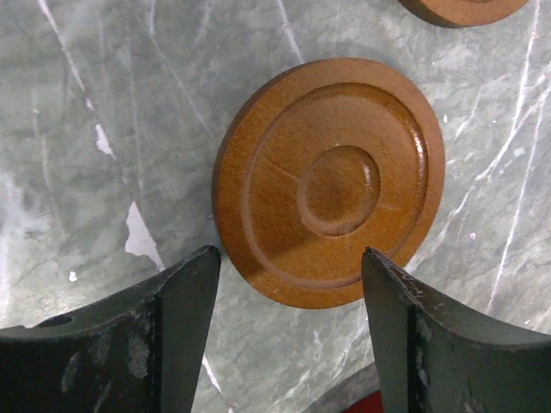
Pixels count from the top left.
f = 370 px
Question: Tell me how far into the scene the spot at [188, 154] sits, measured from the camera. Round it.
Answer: Measured from the camera, the spot at [188, 154] is 14 cm away.

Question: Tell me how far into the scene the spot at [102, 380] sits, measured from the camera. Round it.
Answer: Measured from the camera, the spot at [102, 380] is 7 cm away.

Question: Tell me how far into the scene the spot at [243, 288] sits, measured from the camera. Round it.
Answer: Measured from the camera, the spot at [243, 288] is 17 cm away.

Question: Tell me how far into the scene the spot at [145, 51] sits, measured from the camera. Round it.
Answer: Measured from the camera, the spot at [145, 51] is 13 cm away.

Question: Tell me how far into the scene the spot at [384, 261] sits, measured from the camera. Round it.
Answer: Measured from the camera, the spot at [384, 261] is 12 cm away.

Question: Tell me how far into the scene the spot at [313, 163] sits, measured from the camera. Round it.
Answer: Measured from the camera, the spot at [313, 163] is 15 cm away.

